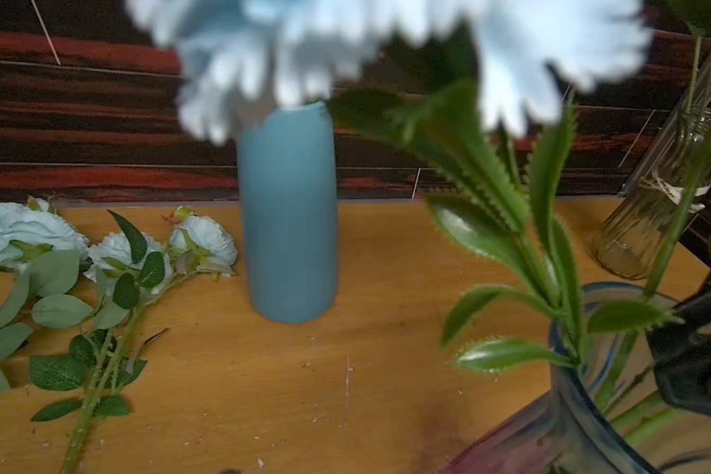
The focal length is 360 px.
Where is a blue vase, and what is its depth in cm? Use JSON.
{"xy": [286, 150], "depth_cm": 27.1}
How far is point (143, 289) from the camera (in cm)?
34.9
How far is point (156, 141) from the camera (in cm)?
45.3
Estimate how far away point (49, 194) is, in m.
0.460
